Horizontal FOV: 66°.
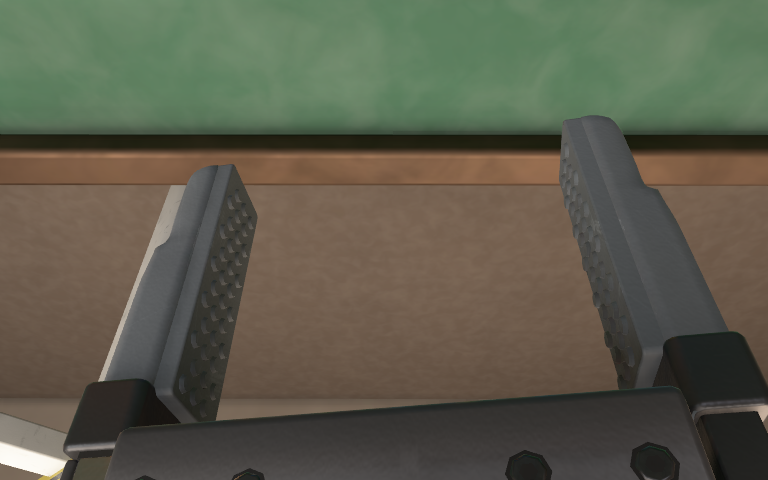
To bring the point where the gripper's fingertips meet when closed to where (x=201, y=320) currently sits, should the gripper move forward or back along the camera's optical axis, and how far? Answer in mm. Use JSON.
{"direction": "back", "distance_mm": 26}

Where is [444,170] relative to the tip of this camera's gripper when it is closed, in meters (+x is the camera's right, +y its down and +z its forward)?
(0.041, -0.036, 0.304)

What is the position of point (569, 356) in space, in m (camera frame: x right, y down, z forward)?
(0.706, 0.443, 2.244)

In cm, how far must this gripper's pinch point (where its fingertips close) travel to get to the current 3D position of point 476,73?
29.4

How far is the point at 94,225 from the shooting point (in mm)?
1727

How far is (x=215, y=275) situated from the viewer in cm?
11.1

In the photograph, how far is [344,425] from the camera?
70 millimetres

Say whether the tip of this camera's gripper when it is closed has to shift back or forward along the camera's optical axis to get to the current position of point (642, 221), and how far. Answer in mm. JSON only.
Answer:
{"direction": "back", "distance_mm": 33}

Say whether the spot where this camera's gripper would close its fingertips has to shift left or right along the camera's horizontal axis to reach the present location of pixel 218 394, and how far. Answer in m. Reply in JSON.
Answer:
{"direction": "left", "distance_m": 0.033}

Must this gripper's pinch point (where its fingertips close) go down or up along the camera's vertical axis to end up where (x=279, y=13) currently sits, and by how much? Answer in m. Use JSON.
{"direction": "up", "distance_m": 0.127}

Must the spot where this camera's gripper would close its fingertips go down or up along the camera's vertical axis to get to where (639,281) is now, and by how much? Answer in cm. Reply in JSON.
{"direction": "down", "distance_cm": 2.1}

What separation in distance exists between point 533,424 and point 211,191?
0.270 ft

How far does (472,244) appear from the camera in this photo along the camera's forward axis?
1784 mm

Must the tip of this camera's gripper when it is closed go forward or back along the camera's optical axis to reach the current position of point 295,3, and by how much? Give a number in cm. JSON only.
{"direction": "forward", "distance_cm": 23.6}

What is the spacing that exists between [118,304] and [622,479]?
7.111ft

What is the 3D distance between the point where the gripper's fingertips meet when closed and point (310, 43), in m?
0.28

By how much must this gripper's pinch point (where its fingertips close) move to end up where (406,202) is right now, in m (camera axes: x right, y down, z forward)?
(0.060, -0.090, 1.527)

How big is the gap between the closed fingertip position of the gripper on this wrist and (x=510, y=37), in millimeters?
288

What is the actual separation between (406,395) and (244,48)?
223.0cm

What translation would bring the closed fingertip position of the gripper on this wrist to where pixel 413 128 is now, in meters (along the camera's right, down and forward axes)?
(0.019, -0.067, 0.305)
